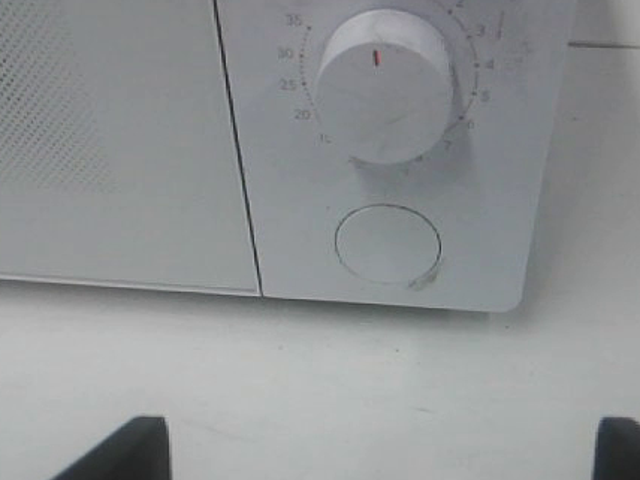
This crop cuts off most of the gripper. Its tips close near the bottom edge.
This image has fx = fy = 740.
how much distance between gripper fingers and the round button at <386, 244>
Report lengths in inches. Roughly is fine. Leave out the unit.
5
